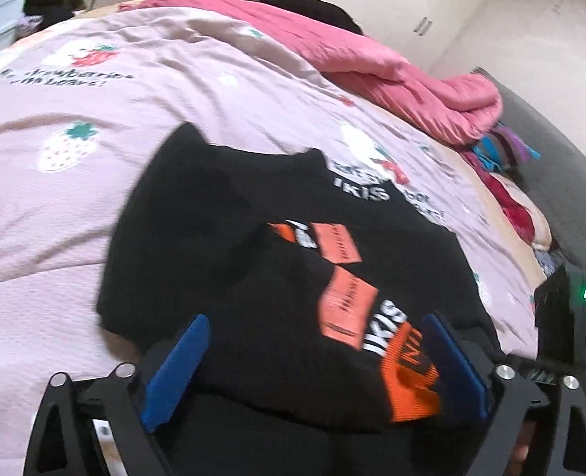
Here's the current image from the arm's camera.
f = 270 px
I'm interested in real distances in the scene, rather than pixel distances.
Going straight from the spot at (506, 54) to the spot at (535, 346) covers 248 centimetres.
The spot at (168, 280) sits 14 centimetres from the camera.
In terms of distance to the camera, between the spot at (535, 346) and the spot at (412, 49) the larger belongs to the spot at (412, 49).
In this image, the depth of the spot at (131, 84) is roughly 27 centimetres.
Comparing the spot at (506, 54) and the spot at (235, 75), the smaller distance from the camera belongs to the spot at (235, 75).
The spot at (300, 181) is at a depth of 30 centimetres.
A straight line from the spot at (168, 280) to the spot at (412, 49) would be 305 centimetres long.
